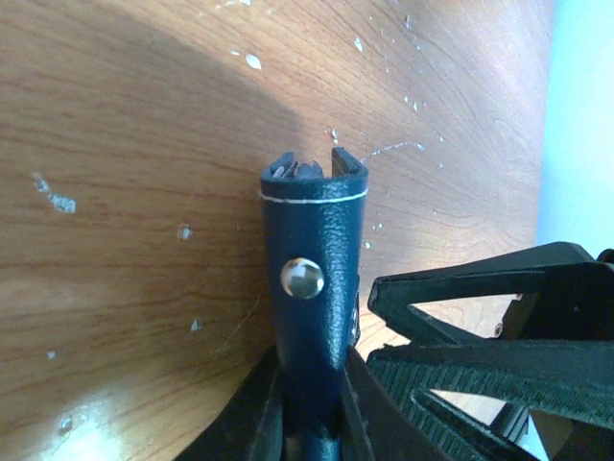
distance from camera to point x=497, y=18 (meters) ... 0.339
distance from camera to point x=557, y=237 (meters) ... 0.600
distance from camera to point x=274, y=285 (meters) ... 0.062
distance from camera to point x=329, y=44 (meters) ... 0.152
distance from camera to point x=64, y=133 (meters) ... 0.082
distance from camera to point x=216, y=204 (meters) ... 0.114
